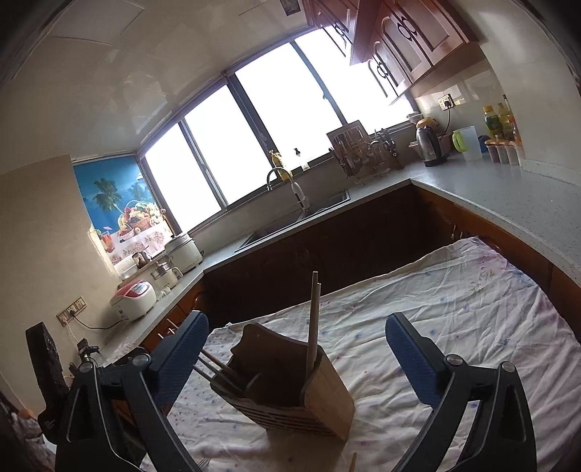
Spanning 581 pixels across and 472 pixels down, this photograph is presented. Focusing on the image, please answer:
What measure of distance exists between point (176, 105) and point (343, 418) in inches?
99.52

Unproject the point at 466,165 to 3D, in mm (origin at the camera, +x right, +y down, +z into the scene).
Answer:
(786, -386, 750)

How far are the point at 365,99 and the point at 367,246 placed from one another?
4.136ft

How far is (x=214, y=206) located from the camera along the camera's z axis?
209.1 centimetres

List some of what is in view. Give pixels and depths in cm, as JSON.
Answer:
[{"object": "dark wooden board", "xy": [269, 349], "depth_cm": 24.4}, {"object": "wooden utensil holder", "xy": [309, 407], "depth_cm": 17.2}]

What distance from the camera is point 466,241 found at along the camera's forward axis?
16.01 inches

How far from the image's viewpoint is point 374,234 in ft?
3.809

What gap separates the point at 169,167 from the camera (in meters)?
2.005

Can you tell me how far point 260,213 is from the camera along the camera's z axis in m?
1.853

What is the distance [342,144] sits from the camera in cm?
134.5

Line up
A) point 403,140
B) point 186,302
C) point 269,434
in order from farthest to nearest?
point 403,140, point 186,302, point 269,434

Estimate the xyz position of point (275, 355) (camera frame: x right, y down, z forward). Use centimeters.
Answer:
(-2.4, 12.7, 24.4)

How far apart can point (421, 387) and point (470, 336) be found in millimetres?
285

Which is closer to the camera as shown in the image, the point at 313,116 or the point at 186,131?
the point at 313,116

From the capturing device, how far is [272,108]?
5.420 feet

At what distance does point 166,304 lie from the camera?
3.716ft

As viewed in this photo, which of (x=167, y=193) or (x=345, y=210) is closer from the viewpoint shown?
(x=345, y=210)

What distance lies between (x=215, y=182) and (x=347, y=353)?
203.3cm
